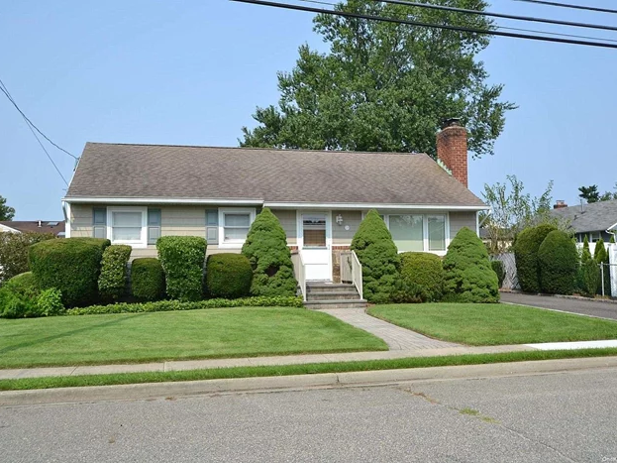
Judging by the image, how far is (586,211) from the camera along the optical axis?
4289 cm

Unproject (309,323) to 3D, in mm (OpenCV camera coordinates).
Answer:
(20, 2034, 12169)

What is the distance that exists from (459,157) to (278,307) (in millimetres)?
10656

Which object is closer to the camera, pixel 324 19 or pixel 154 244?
pixel 154 244

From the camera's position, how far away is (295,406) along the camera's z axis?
666 centimetres

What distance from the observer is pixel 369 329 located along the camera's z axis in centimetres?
1187

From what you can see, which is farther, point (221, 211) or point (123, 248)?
point (221, 211)

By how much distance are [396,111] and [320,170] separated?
14.3 metres

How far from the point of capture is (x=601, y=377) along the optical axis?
8.30 m

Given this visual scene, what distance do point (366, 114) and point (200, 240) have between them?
818 inches

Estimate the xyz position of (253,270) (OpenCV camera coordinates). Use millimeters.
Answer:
(-1603, 1115, 15862)

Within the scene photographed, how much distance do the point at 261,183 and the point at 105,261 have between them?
6.18 m

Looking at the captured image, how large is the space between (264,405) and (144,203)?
36.4ft

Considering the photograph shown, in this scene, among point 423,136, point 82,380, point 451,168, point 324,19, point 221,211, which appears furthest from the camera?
point 324,19

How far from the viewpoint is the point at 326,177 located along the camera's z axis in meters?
20.0

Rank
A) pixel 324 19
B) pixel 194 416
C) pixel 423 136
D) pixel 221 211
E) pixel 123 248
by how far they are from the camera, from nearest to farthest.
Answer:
pixel 194 416, pixel 123 248, pixel 221 211, pixel 423 136, pixel 324 19

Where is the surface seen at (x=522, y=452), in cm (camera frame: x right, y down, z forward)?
(189, 195, 492)

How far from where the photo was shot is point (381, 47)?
3808 cm

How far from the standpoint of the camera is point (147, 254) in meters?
16.5

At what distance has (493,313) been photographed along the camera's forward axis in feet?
45.0

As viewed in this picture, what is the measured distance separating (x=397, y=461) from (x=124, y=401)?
3.98 metres

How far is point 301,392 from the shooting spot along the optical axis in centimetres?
749
